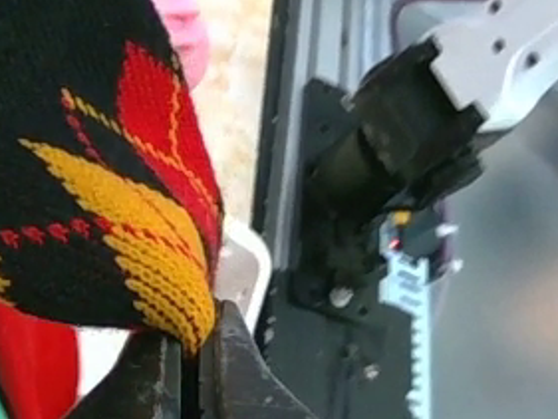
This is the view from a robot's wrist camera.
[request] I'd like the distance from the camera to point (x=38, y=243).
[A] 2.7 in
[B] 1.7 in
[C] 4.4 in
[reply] C
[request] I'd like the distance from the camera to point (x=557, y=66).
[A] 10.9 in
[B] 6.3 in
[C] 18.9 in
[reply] C
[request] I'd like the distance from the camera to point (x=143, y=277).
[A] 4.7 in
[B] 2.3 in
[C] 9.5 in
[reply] A
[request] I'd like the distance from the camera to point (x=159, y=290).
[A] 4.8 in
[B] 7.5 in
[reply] A
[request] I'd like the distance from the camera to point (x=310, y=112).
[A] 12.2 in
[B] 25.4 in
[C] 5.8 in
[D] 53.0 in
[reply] B
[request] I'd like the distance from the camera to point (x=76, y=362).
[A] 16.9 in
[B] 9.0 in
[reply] A
